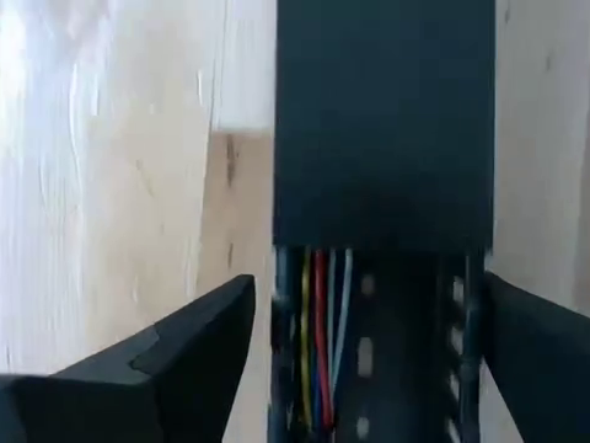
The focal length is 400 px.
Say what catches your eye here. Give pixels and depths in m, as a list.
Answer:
- lid (385, 117): 0.088 m

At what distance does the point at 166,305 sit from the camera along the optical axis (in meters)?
0.156

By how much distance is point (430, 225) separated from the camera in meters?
0.087

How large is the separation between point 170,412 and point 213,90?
0.123 meters

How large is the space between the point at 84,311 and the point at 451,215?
144mm

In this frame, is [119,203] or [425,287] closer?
[425,287]

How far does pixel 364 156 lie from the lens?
0.290ft

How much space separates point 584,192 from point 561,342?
0.093 meters

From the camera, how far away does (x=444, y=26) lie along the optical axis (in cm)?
8.6

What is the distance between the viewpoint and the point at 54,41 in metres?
0.166

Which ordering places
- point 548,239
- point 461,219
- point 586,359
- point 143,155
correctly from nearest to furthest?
1. point 586,359
2. point 461,219
3. point 548,239
4. point 143,155

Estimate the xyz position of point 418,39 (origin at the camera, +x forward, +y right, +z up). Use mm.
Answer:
(87, 28, 40)

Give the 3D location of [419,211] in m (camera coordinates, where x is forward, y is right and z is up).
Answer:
(0.087, 0.028, 0.002)

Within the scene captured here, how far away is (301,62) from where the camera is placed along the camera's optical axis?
0.089 meters

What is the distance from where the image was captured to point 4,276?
167 millimetres

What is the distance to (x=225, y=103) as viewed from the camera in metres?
0.155

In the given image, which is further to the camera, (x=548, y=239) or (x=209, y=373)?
(x=548, y=239)

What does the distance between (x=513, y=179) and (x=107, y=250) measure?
15.6 centimetres
